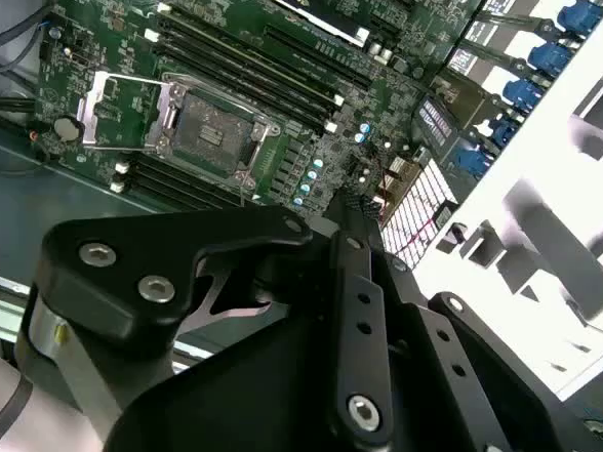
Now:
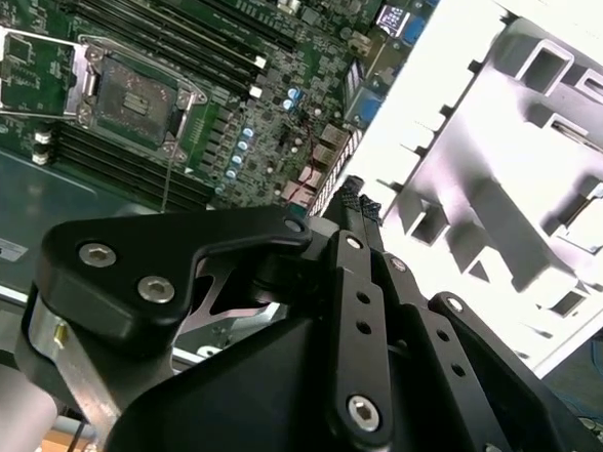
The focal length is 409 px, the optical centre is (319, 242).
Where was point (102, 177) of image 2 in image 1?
[172, 203]
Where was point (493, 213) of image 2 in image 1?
[548, 239]
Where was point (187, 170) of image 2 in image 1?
[254, 197]
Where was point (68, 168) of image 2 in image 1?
[141, 195]
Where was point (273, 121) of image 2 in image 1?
[342, 152]
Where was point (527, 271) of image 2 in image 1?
[594, 300]
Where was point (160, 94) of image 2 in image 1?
[236, 127]
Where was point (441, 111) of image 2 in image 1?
hidden
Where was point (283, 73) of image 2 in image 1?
[355, 108]
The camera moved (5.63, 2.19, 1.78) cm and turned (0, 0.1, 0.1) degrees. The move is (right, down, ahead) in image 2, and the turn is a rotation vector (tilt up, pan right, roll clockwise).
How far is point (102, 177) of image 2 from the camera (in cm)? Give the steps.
In image 1: (172, 203)
Lens distortion: small
With the camera's turn undone = (172, 203) rotated by (0, -0.1, -0.1) degrees = (171, 203)
Shift in x = 171 - 102 = 69 px
Pixels from centre = 171 - 319 = -148 px
Depth = (focal length * move right - pixels from centre * move ahead) / shift = (409 * 5.63 - (-148) * 1.78) / 69 = (2302.67 - (-263.44)) / 69 = 2566.11 / 69 = 37.2 cm
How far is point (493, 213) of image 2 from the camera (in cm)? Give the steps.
In image 1: (548, 239)
Lens distortion: small
With the camera's turn undone = (548, 239) rotated by (0, -0.1, -0.1) degrees = (547, 239)
Shift in x = 547 - 493 = 54 px
Pixels from centre = 547 - 319 = 228 px
Depth = (focal length * move right - pixels from centre * move ahead) / shift = (409 * 5.63 - 228 * 1.78) / 54 = (2302.67 - 405.84) / 54 = 1896.83 / 54 = 35.1 cm
